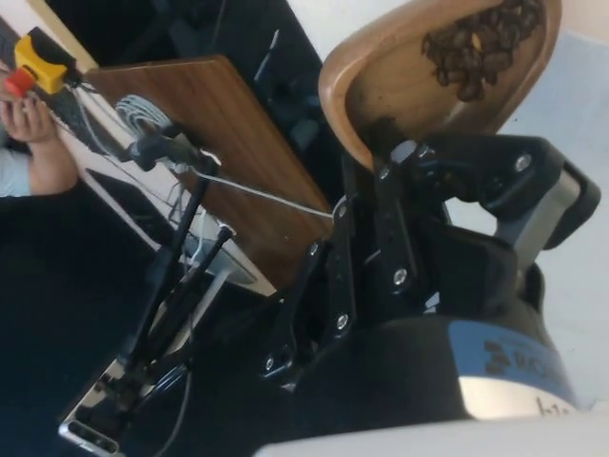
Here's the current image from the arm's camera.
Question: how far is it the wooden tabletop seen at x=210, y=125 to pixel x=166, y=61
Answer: Roughly 0.3 ft.

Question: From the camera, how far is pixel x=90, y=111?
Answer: It's 3.7 ft away.

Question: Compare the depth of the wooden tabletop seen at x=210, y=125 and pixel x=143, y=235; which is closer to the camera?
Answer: The wooden tabletop seen at x=210, y=125 is the nearer one.

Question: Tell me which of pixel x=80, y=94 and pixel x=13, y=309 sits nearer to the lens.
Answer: Going with pixel x=80, y=94.

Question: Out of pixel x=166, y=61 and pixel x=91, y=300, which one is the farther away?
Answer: Pixel x=91, y=300 lies farther out.

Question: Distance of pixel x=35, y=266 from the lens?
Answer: It's about 7.8 ft away.

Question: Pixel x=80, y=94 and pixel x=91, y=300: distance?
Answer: Around 4.3 ft.

